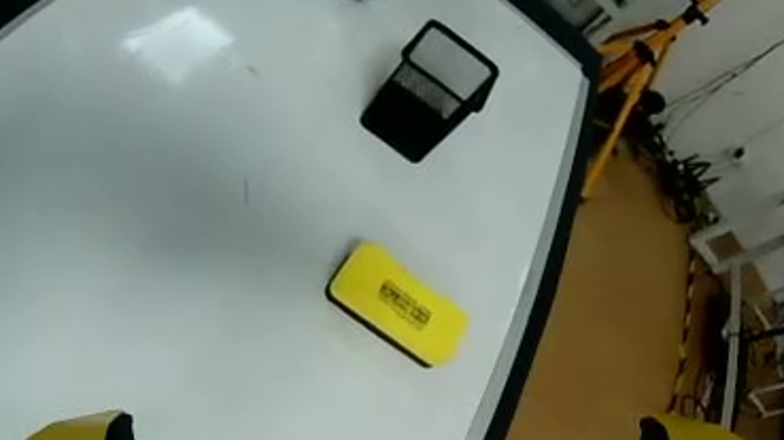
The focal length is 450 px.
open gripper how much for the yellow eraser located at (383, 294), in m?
Approximately 0.05 meters.
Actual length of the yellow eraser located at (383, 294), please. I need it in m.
My estimate is 0.11 meters.
